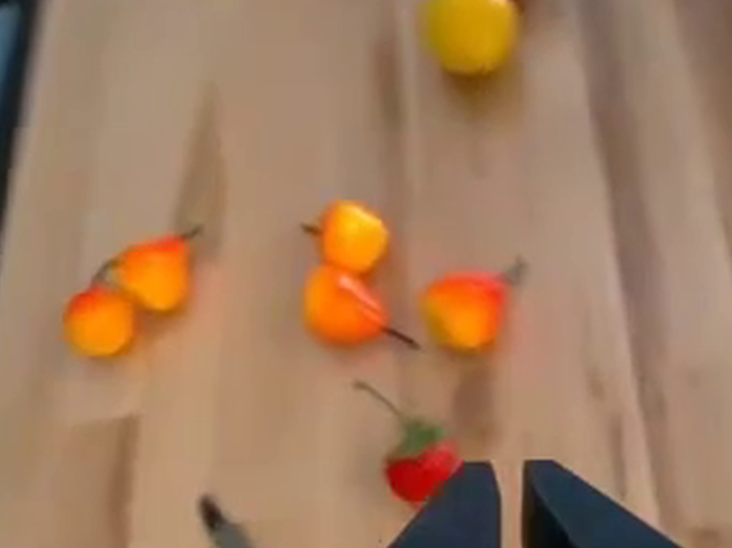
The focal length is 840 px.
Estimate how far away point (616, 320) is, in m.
0.34
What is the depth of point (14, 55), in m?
0.50
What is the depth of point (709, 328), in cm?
32.4
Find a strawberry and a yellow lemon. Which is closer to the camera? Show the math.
Strawberry: at (419, 463), depth ≈ 31.7 cm
Yellow lemon: at (471, 19), depth ≈ 37.3 cm
Compare the depths: 31.7 < 37.3
Closer: strawberry
